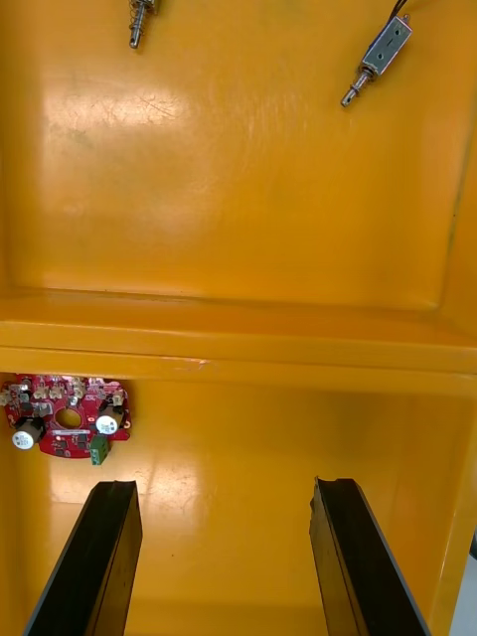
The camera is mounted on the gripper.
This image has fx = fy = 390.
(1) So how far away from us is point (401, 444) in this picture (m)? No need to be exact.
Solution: 0.29 m
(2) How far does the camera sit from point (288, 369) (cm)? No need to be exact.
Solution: 21 cm
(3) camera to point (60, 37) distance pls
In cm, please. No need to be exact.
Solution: 23 cm
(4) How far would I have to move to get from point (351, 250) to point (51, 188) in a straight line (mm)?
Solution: 203 mm
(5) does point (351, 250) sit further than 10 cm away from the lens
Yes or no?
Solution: Yes
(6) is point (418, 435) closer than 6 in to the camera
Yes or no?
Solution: No
